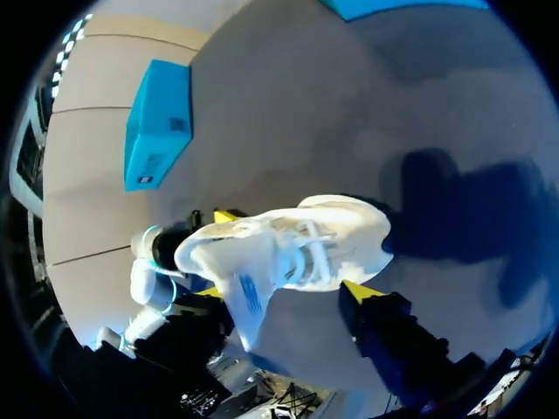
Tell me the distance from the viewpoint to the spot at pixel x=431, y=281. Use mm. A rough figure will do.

160 mm

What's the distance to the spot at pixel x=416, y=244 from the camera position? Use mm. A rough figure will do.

168 mm

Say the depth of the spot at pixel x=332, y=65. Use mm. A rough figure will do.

179 mm

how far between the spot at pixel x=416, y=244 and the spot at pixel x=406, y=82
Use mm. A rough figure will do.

187 mm

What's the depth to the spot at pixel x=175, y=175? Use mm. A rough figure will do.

445 mm

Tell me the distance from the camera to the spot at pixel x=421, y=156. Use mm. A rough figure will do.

151 mm

